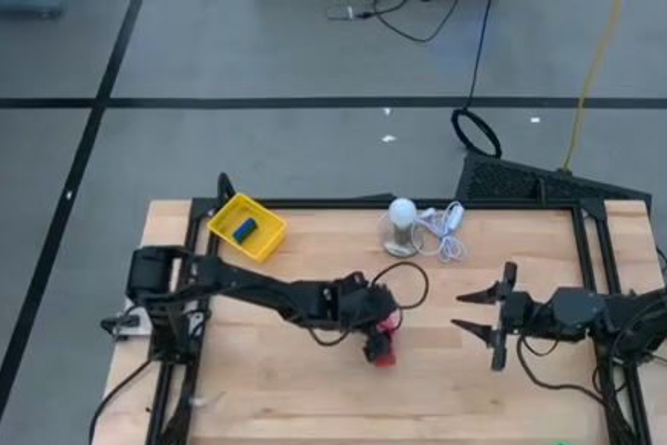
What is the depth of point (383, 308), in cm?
85.0
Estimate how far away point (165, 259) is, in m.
0.71
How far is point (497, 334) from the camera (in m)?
0.80
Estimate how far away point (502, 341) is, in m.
0.80
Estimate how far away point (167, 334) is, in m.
0.88
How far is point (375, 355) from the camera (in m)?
0.94
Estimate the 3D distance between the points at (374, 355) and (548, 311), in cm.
34.0
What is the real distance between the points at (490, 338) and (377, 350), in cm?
25.1
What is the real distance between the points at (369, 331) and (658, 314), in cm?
50.4
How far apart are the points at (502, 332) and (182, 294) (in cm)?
49.1
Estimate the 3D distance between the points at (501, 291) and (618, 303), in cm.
18.4
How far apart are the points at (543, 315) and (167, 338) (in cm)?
66.2
